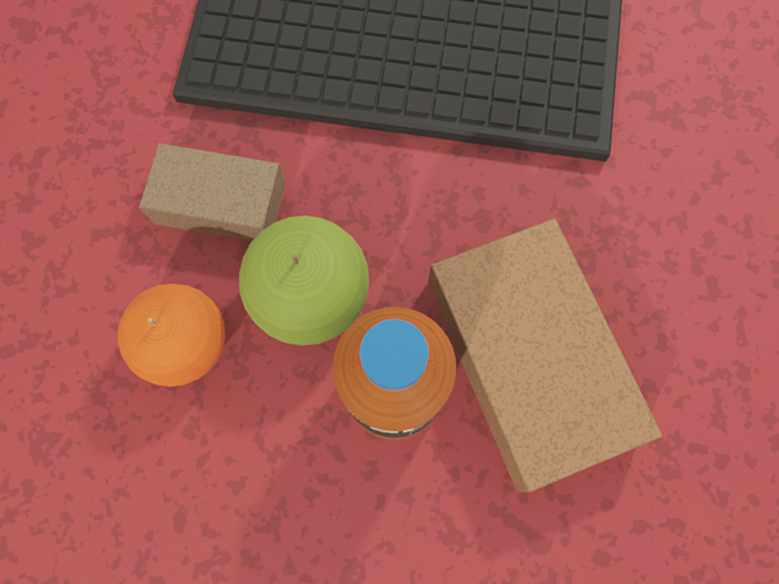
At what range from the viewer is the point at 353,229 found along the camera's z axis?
1.449ft

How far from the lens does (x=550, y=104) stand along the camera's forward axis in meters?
0.446

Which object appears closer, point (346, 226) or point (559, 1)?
point (346, 226)

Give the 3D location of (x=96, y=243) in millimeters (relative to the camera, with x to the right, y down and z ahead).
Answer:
(-195, -32, 440)

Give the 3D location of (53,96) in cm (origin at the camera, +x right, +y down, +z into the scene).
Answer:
(-23.8, -13.9, 47.0)

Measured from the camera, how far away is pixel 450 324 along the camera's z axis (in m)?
0.404

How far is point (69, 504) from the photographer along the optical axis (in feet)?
1.300

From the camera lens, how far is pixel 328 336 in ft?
1.251

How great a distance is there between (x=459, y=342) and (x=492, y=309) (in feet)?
0.095

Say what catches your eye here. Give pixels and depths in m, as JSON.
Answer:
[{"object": "box", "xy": [213, 192], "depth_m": 0.417}, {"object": "keyboard", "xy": [416, 67], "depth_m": 0.455}]

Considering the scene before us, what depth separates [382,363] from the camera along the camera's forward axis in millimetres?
288

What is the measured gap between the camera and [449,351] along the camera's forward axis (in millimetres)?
326

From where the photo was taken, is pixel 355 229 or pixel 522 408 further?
pixel 355 229

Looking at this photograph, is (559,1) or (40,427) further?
(559,1)

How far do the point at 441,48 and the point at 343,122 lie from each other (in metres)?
0.086

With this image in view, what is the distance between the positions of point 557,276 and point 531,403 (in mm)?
77

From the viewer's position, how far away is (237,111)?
46.6 cm

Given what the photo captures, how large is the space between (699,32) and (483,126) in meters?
0.182
